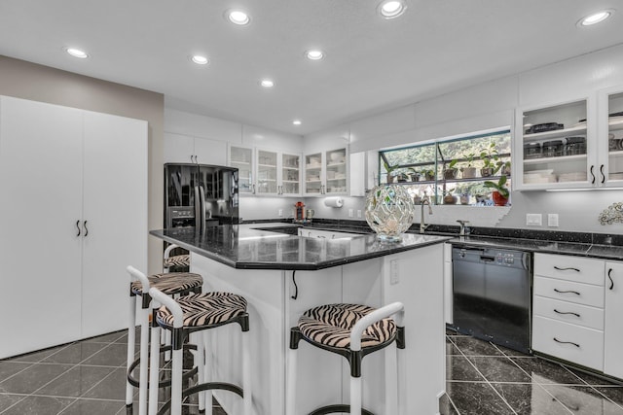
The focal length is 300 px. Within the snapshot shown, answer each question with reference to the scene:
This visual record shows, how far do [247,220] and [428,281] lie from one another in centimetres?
360

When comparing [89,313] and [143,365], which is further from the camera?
[89,313]

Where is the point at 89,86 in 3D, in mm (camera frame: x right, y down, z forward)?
(-2245, -1218, 2998)

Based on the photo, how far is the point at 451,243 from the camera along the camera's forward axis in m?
3.02

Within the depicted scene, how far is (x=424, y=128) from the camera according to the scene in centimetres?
360

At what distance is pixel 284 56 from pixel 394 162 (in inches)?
95.5

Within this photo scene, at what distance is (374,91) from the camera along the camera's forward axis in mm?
3375

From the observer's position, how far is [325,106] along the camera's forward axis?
3896 millimetres

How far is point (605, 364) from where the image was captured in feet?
7.09

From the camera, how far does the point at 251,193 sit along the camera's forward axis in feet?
15.3

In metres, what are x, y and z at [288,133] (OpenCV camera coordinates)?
(-0.41, -1.32, 5.30)

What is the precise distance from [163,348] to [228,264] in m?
1.24

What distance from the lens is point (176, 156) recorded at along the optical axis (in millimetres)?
3961

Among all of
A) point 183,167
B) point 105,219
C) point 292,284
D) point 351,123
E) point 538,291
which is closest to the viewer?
point 292,284

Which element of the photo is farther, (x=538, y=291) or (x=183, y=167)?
(x=183, y=167)

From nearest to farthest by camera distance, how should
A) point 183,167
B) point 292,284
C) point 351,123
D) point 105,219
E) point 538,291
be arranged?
point 292,284 → point 538,291 → point 105,219 → point 183,167 → point 351,123

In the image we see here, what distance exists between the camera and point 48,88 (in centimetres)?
281

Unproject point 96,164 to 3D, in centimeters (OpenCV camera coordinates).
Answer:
(-208, -42, 288)

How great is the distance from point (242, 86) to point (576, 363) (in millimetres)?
3898

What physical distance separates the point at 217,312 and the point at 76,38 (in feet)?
8.06

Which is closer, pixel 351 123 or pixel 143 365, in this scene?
pixel 143 365

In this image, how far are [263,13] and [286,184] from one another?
3.34m

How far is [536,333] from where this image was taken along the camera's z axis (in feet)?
8.14
